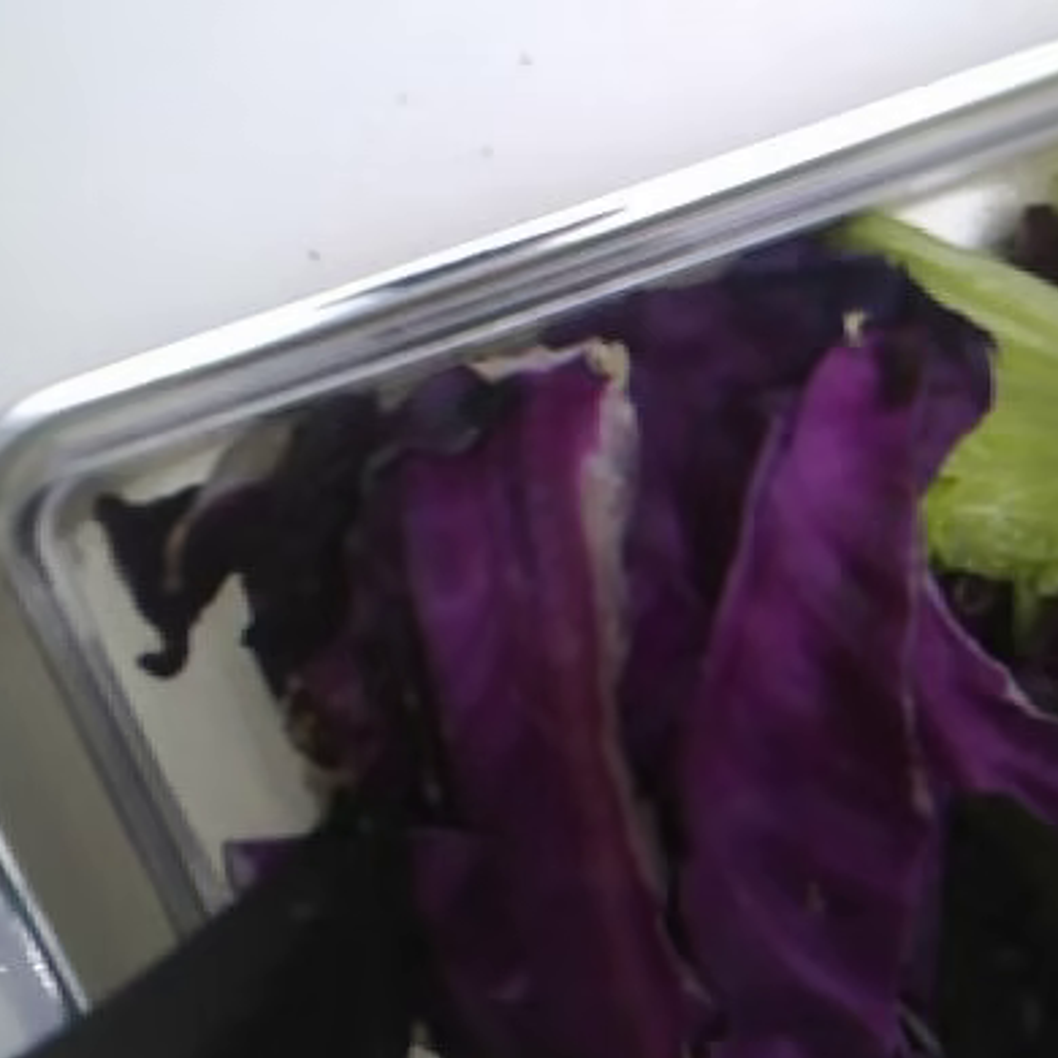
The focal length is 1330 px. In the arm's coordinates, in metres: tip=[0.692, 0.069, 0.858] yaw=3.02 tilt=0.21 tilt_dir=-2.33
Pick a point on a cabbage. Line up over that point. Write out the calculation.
Cabbage: pixel (693, 812)
Going straight down, the gripper lands at: (648, 795)
Error right in the image: about 0.005 m
Error up in the image: about -0.002 m
Image right, in the arm's axes = (cos(yaw), sin(yaw)) = (cos(3.02), sin(3.02)) = (-0.993, 0.121)
Image up, in the arm's axes = (-sin(yaw), cos(yaw)) = (-0.121, -0.993)
Move = error right * image right + error up * image up = 0.005 * (-0.993, 0.121) + (-0.002) * (-0.121, -0.993) = (-0.005, 0.003) m
New position = tip + move = (0.692, 0.069) + (-0.005, 0.003) = (0.687, 0.072) m
Length of the move = sqrt((-0.005)^2 + 0.003^2) = 0.006 m
Already lined up (within 0.02 m)? 0.006 < 0.02, so yes
